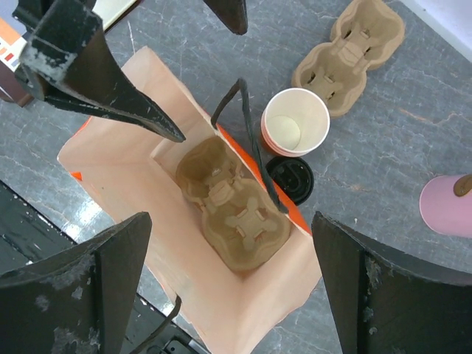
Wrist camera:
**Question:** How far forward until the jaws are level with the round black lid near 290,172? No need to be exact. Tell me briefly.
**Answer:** Approximately 234 mm.

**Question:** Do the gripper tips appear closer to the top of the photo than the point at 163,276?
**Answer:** Yes.

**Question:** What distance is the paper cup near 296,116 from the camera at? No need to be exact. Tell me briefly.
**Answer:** About 453 mm from the camera.

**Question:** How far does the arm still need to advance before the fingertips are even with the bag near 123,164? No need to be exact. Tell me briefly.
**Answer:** Around 141 mm forward.

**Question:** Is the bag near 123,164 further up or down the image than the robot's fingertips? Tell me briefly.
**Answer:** The bag near 123,164 is further up in the image.

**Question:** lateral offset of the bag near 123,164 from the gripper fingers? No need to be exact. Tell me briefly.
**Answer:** Roughly 122 mm to the left.

